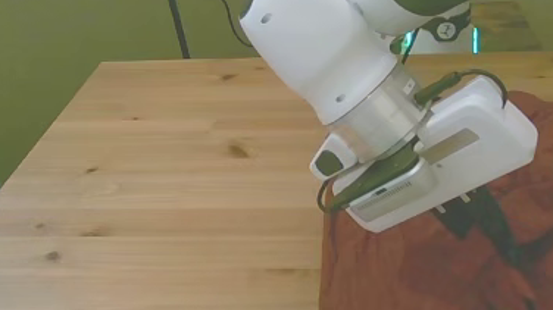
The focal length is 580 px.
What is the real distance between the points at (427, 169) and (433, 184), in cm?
1.6
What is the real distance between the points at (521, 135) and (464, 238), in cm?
13.6
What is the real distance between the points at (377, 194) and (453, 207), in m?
0.07
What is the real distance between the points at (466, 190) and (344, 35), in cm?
17.6
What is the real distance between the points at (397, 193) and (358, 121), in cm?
9.9
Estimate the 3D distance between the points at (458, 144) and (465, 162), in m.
0.02
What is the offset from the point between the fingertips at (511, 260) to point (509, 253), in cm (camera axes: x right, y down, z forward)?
-0.6, -1.2, -1.9
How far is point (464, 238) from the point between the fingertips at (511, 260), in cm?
5.2
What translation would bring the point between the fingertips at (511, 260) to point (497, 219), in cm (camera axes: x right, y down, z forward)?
-1.8, -4.4, -2.2
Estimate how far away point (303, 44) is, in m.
0.46
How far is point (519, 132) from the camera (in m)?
0.46
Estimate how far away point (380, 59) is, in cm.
48.3
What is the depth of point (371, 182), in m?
0.55
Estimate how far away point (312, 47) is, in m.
0.46
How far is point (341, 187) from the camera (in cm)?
55.4
